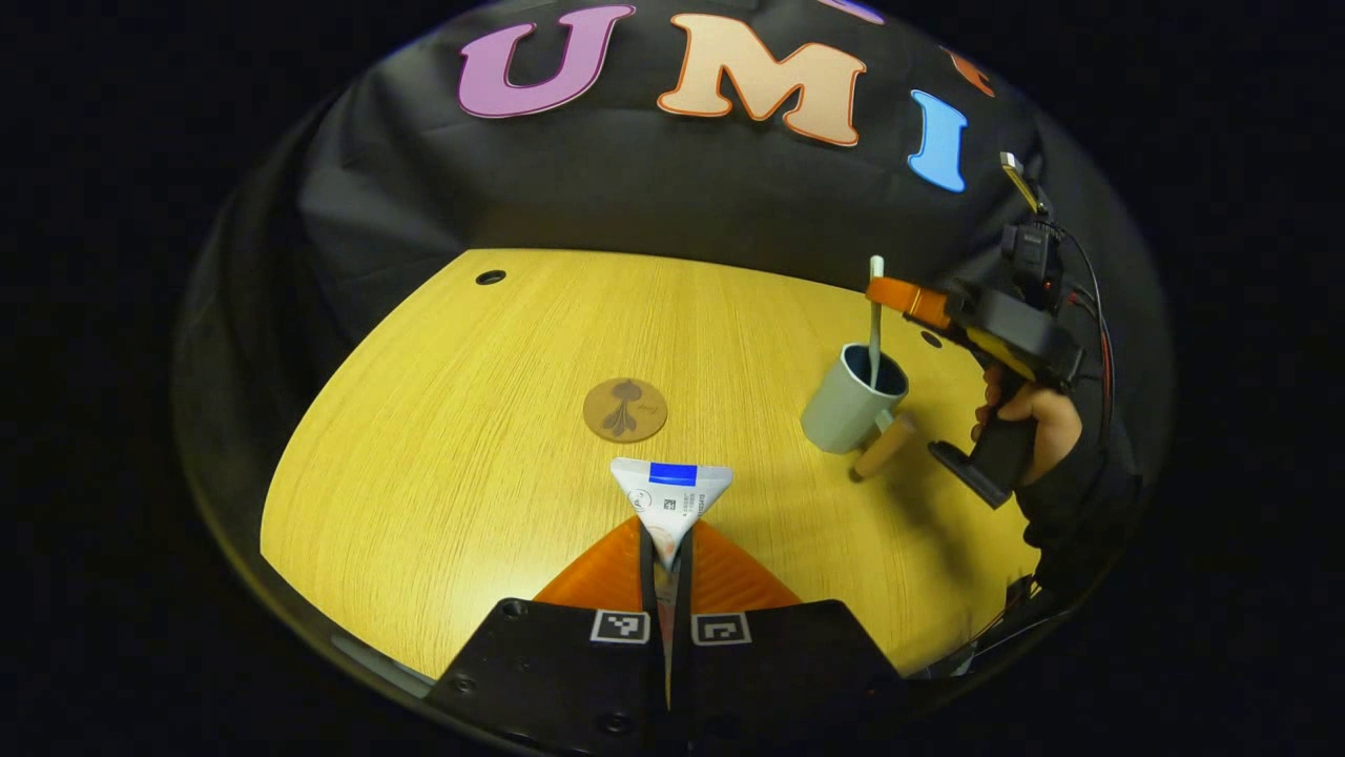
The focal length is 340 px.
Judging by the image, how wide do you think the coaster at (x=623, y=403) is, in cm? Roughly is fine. Looks like 9 cm.
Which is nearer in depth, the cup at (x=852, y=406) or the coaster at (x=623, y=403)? The cup sits closer.
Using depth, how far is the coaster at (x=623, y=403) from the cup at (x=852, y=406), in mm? Around 228 mm, point to point.
